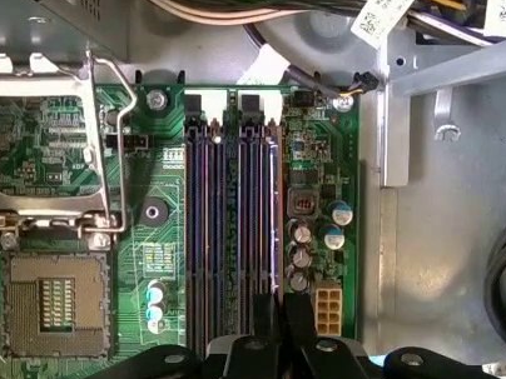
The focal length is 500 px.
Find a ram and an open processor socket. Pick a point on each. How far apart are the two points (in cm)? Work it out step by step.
Ram: pixel (273, 218), depth ≈ 18.4 cm
Open processor socket: pixel (55, 299), depth ≈ 19.3 cm
Offset across the image ≈ 9.1 cm
Depth offset = 19.3 - 18.4 = 0.9 cm
Total distance = sqrt(offset across the image^2 + depth offset^2) = sqrt(9.1^2 + 0.9^2) = 9.1 cm
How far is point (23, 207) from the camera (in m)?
0.185
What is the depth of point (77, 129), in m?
0.190
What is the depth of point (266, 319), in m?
0.140
